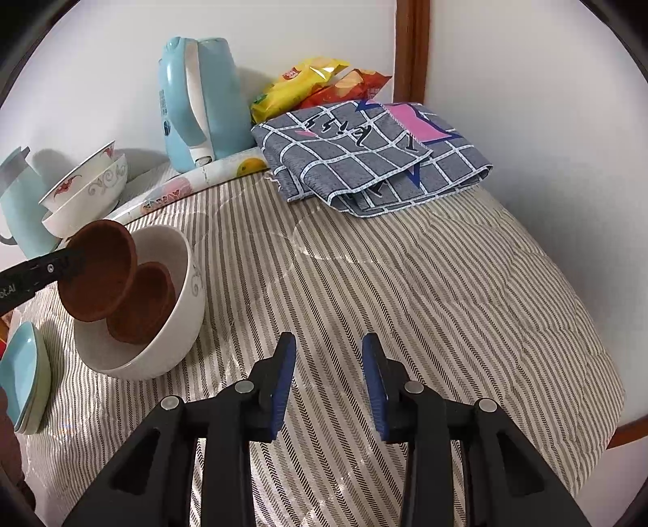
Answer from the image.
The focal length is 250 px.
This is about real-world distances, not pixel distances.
point-to-point distance the spot at pixel (310, 71)–the spot at pixel (143, 312):
40.0cm
the spot at pixel (293, 329) observed depth:
17.8cm
lens-to-spot at pixel (239, 352) distance:
16.6cm
the spot at pixel (185, 221) observed depth:
25.6cm
further back: the spot at pixel (310, 71) or the spot at pixel (263, 222):
The spot at pixel (310, 71)
farther of the spot at pixel (254, 226) and the spot at pixel (143, 312):
The spot at pixel (254, 226)
